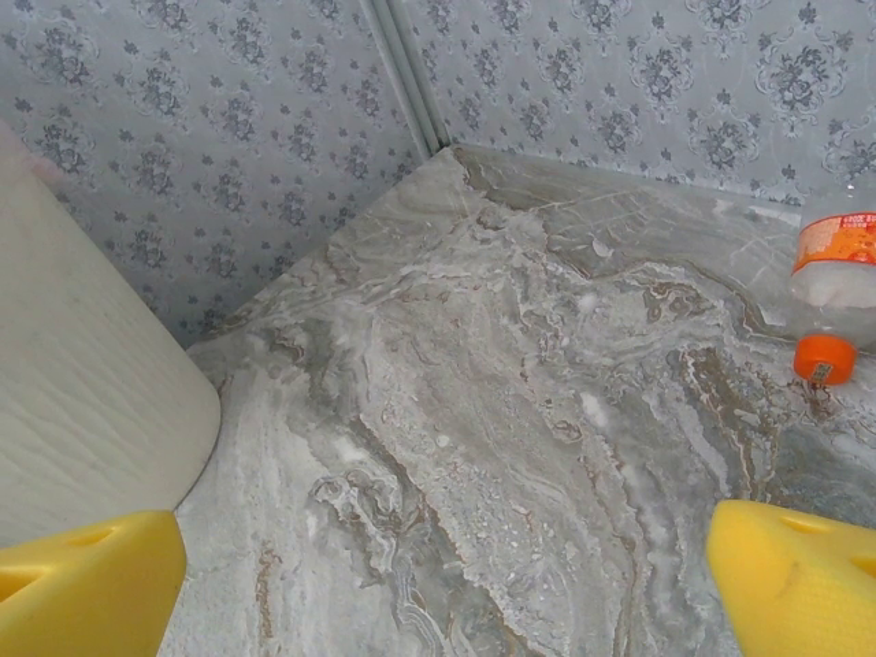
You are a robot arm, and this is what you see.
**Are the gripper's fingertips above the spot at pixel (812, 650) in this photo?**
yes

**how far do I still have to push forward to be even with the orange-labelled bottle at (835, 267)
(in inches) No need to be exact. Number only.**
10

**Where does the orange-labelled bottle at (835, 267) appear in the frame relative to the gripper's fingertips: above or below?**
above

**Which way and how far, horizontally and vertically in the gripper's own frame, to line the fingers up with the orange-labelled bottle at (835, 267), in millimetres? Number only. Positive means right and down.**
[+252, +36]

